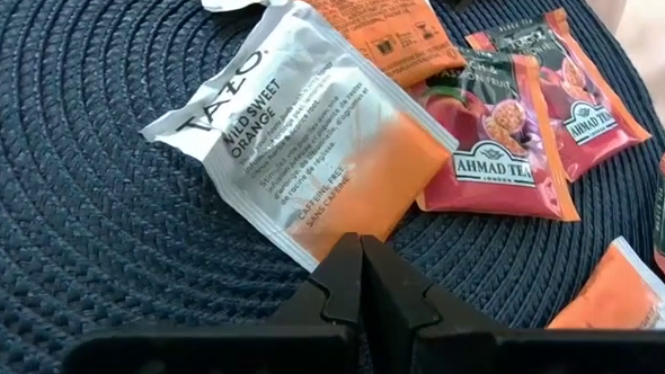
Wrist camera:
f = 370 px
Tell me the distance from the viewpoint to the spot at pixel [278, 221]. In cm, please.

10.8

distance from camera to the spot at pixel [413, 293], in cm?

6.9

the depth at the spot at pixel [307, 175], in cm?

10.9

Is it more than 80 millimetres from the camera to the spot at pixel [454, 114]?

Yes.

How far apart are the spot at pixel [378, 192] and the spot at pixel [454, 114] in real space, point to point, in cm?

5.4

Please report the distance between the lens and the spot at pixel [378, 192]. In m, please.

0.113

